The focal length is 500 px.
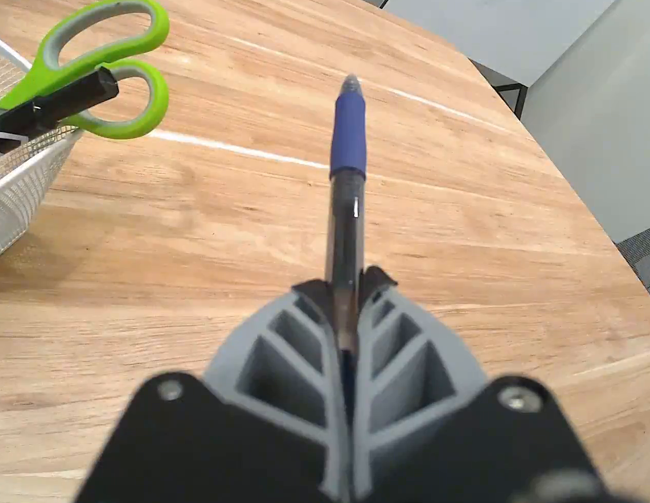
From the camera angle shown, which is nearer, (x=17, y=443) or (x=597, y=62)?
(x=17, y=443)

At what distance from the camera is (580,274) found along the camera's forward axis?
0.736 metres

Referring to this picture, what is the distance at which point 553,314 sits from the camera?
622 millimetres

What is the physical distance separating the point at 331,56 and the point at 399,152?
0.629ft

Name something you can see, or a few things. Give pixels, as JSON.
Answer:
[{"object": "scissors", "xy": [98, 62]}]

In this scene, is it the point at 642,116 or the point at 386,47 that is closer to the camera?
the point at 386,47

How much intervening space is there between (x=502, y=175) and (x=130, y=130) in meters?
0.681

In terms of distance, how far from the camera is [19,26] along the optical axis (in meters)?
0.403

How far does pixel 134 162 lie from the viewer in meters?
0.397

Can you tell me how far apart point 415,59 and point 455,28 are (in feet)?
5.419

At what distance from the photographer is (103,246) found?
34.3cm

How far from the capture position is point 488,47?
2463mm

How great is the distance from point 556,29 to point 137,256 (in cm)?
277.8

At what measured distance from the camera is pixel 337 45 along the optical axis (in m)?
0.734

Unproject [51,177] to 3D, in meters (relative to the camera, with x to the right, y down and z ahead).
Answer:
(-0.152, -0.038, 0.267)

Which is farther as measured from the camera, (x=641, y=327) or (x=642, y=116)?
(x=642, y=116)

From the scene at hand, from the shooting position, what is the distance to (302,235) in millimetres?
458

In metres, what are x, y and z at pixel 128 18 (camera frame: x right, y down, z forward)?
(-0.214, -0.243, 0.492)
